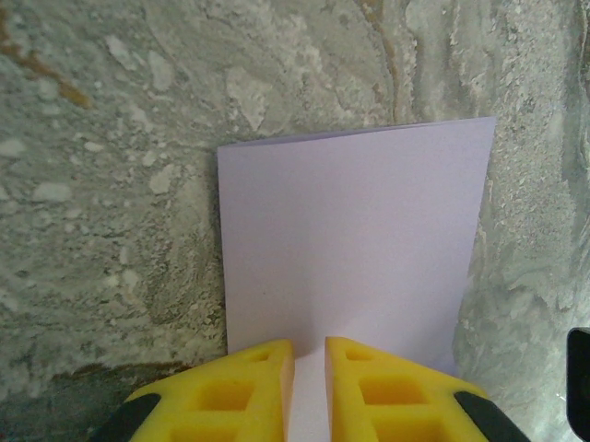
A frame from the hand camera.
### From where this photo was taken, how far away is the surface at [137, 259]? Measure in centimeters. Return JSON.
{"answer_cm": 6.3}

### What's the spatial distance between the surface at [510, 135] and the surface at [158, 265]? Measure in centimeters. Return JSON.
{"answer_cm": 12.2}

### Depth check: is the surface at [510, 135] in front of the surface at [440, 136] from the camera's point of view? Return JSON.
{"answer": false}

